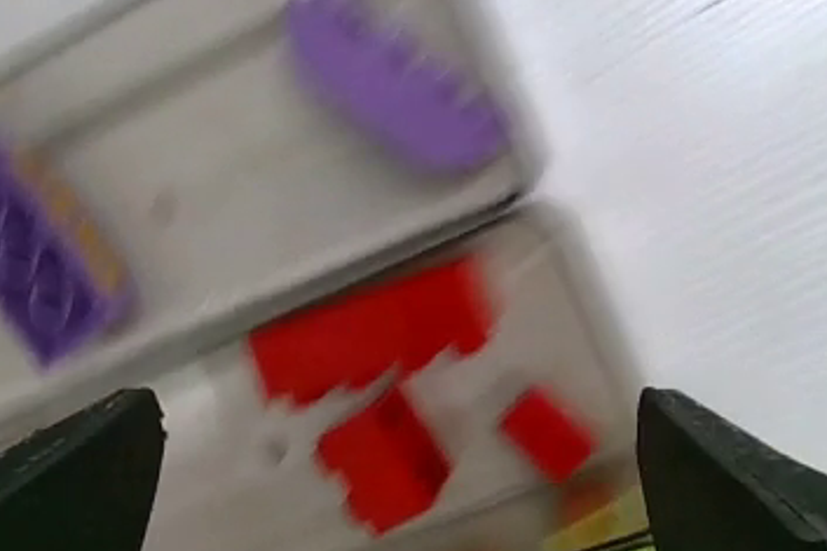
**Question:** How wide is the purple arch brick seen at [361, 66] where the fingers would close on it, in metres? Digits only.
**Answer:** 0.024

**Question:** how long the purple arch brick seen at [361, 66] is, in metres? Digits only.
**Answer:** 0.063

